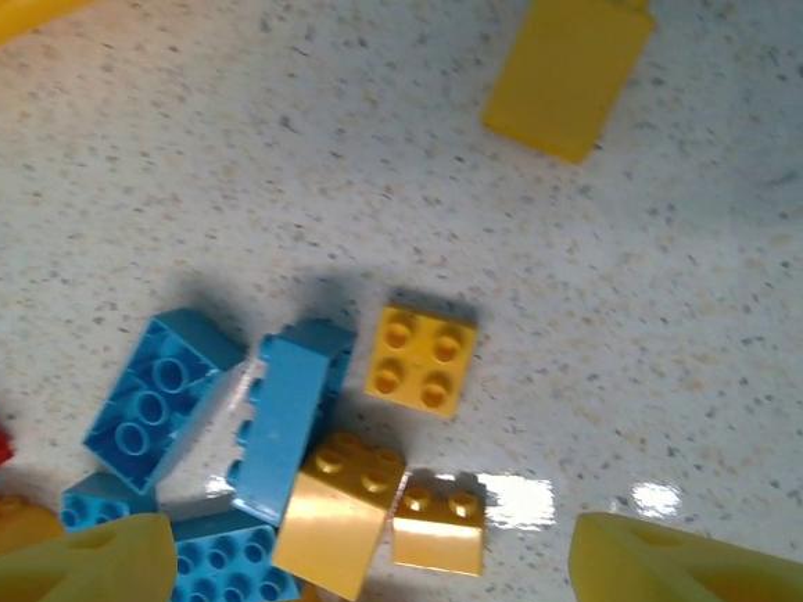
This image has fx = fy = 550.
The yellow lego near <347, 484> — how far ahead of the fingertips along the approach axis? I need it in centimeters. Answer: The remaining forward travel before the fingers are even with the yellow lego near <347, 484> is 7 centimetres.
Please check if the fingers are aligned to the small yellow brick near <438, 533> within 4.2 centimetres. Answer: No.
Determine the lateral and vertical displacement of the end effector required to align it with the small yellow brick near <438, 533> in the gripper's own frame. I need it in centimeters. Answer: The alignment correction needed for the small yellow brick near <438, 533> in gripper coordinates is 2 centimetres to the right and 7 centimetres down.
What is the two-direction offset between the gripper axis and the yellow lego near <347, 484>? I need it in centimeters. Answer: In the gripper's own frame, pointing the fingers straight at the yellow lego near <347, 484> calls for a shift of 1 centimetre to the left and 5 centimetres down.
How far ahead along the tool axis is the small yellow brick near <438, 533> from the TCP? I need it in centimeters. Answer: Only counting the approach direction, the small yellow brick near <438, 533> is forward of the fingertip plane by 7 centimetres.
